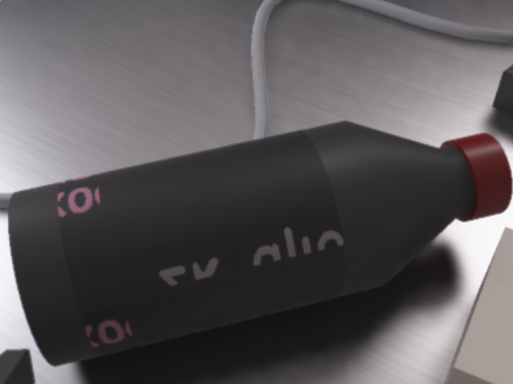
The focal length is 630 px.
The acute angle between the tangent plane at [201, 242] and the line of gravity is 51 degrees.
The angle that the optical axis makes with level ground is 48 degrees.
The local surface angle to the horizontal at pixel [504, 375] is 0 degrees.
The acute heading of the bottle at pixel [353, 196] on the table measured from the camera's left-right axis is 15 degrees.
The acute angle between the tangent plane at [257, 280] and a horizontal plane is 71 degrees.
